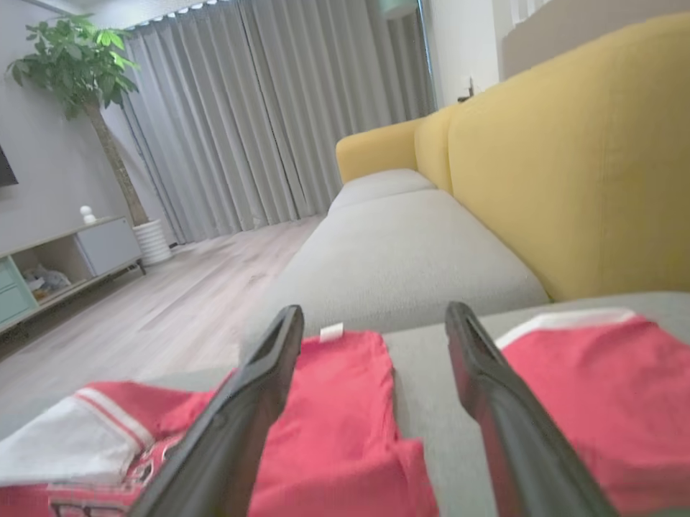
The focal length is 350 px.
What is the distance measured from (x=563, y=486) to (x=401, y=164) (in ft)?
9.106

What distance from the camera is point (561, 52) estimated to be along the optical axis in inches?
41.38

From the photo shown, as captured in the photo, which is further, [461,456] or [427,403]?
[427,403]

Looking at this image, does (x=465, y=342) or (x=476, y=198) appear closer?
(x=465, y=342)

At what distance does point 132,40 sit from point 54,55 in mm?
997

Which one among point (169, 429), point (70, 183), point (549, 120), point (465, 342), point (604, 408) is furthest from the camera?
point (70, 183)

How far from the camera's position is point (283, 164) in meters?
3.658

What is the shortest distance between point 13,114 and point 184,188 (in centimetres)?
144.2

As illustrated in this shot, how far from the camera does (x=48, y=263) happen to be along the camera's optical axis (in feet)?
8.013

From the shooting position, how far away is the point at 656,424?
0.596ft

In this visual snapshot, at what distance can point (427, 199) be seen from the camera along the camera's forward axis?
1270mm

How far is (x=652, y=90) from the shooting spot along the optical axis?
417 millimetres

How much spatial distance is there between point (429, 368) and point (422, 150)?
2.050 meters

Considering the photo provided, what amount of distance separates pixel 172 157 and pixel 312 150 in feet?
4.594

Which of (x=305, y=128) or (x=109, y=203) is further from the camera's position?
(x=305, y=128)

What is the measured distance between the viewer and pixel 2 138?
7.888 ft

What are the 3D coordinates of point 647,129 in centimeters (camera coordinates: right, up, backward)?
(38.5, 16.6, -42.7)

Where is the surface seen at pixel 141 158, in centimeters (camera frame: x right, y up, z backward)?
(-203.1, 99.7, -373.6)

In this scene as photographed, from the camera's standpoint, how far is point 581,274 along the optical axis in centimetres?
53.6

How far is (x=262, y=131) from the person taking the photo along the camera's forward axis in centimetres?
358.0

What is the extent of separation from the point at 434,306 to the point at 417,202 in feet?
2.461

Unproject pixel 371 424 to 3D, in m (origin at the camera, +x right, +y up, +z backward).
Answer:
(0.019, -0.121, -0.247)

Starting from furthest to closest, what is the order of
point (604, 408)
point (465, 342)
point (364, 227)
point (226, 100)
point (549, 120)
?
point (226, 100) > point (364, 227) > point (549, 120) > point (604, 408) > point (465, 342)
